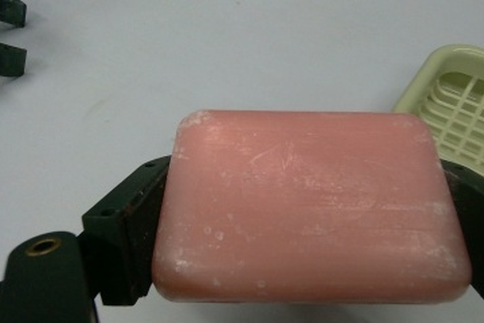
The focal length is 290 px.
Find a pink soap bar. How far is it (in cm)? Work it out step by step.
Position in the image: (308, 213)
Edges: (162, 205), (453, 208)
Apparent size = √((453 - 162)² + (208 - 205)²) = 291 px
Real size ≈ 7.0 cm
Distance = focal length · real size / apparent size = 290 · 7.0 / 291 = 7.0 cm
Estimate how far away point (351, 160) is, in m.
0.074
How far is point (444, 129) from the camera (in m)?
0.152
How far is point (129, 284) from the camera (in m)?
0.065
